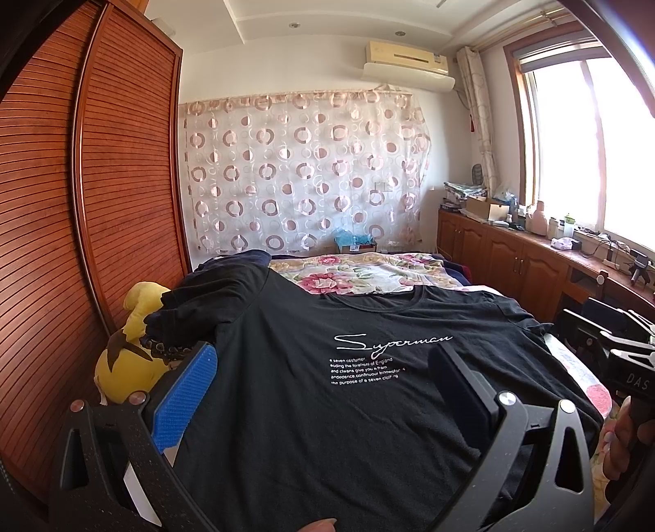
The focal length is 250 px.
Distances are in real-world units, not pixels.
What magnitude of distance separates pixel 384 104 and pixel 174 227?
1.915 m

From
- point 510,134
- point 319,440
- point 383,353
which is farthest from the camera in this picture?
point 510,134

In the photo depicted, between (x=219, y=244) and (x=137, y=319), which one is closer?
(x=137, y=319)

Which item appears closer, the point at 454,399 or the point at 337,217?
the point at 454,399

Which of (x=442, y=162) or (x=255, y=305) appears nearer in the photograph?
(x=255, y=305)

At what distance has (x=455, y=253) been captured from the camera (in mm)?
1985

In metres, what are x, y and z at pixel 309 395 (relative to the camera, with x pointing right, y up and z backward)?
(-0.014, -0.144, -0.282)

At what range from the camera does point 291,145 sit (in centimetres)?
190.7

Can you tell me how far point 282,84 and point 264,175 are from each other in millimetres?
860

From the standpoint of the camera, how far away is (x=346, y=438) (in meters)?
0.224

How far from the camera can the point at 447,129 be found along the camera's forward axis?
190.5cm

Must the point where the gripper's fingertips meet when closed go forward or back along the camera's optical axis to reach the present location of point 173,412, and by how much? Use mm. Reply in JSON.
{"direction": "back", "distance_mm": 63}

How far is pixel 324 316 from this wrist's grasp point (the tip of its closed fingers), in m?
0.319

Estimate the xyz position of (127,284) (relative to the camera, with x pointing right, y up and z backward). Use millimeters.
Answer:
(-725, -31, -748)

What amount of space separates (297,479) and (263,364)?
0.155m

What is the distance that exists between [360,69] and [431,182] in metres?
1.240

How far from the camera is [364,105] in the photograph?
179.9 centimetres

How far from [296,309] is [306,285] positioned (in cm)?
76.4

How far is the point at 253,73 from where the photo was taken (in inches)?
64.59

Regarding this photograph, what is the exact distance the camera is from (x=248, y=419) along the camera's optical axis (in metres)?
0.241

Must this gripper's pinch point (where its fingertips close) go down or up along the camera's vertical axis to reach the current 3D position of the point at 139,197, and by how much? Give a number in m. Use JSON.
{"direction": "up", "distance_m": 0.360}

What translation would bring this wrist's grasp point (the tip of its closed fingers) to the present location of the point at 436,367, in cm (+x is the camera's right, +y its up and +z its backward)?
(5.0, -0.4, 3.5)

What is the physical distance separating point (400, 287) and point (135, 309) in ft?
3.455

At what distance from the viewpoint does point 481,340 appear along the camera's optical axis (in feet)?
1.140

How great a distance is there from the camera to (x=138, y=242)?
2.728ft

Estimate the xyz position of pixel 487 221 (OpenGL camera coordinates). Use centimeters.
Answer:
(122.3, 40.2, -154.7)

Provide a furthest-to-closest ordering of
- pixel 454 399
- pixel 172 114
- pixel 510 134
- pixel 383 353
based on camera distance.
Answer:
pixel 510 134 > pixel 172 114 > pixel 383 353 > pixel 454 399
